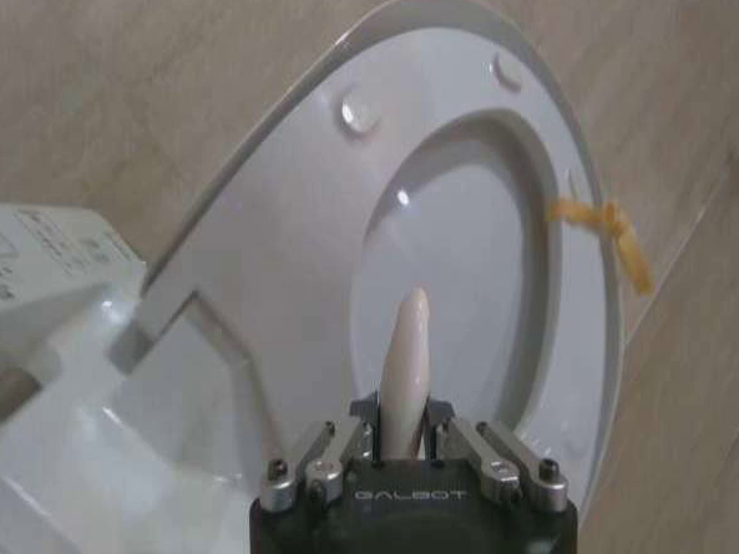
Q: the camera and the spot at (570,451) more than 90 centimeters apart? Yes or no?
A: no
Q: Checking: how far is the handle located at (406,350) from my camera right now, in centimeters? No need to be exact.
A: Looks like 17 centimeters.
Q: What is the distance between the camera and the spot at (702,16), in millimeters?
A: I'd estimate 896 millimeters.
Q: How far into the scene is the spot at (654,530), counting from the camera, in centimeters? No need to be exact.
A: Somewhere near 59 centimeters.
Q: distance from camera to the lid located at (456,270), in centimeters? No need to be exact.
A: The camera is 43 centimeters from the lid located at (456,270).
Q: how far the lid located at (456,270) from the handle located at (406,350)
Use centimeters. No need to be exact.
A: Approximately 27 centimeters.
